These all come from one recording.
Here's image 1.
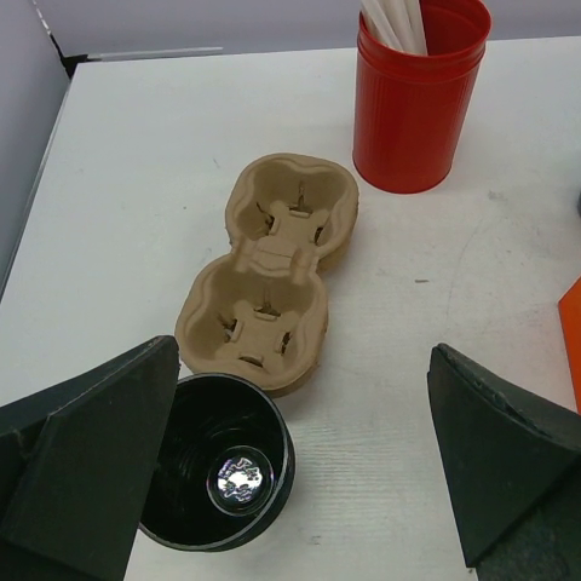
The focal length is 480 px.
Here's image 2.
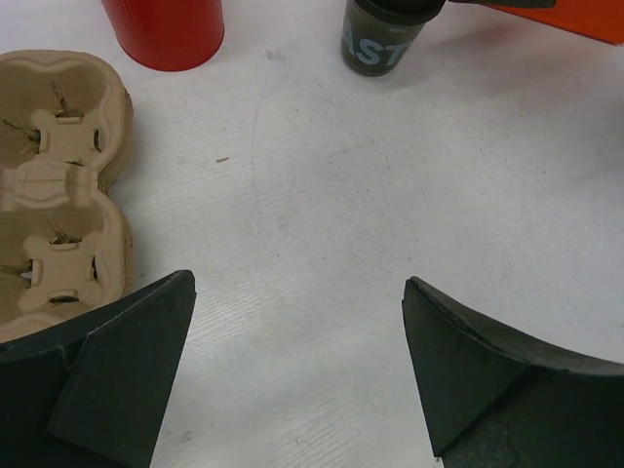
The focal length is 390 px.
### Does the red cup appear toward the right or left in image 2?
left

